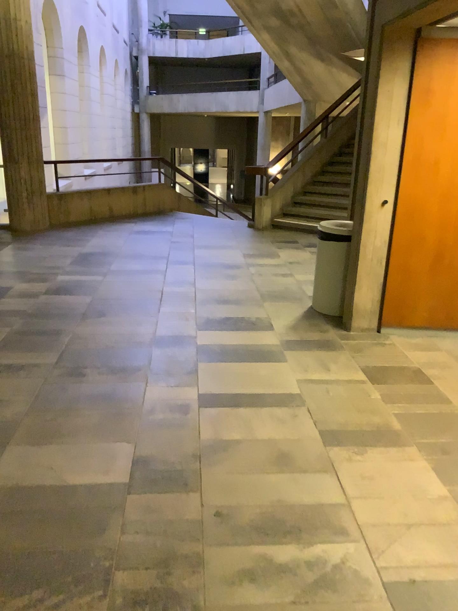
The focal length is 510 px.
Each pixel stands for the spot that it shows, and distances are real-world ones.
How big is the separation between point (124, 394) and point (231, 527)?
117 centimetres

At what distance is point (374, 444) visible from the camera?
249 centimetres

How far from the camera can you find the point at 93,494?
207 centimetres

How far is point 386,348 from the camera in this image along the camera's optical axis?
11.9 feet

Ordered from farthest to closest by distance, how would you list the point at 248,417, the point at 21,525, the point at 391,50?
the point at 391,50 > the point at 248,417 > the point at 21,525

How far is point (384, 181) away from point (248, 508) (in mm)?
2452

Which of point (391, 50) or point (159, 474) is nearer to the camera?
point (159, 474)

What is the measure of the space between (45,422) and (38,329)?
132 centimetres

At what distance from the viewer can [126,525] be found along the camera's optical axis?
192 centimetres

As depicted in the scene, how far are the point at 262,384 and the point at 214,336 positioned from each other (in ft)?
2.51

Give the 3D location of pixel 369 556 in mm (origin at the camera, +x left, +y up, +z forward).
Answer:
(-508, -921, 1822)

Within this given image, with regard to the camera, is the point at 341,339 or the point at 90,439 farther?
the point at 341,339

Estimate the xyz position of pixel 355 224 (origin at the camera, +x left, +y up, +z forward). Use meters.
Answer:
(-0.97, 0.57, 3.88)

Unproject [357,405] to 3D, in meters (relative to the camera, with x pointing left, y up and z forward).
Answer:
(-0.72, -0.60, 2.84)

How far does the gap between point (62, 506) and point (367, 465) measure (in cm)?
133

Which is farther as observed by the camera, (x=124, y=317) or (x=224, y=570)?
(x=124, y=317)

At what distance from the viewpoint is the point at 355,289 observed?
152 inches

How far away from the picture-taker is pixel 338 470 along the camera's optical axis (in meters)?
2.29

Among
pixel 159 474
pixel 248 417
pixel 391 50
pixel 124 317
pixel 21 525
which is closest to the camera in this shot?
pixel 21 525

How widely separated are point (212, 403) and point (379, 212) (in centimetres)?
185

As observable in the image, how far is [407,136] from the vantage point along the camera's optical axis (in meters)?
3.43

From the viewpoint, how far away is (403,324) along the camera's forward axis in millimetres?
3869

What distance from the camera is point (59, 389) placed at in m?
2.92
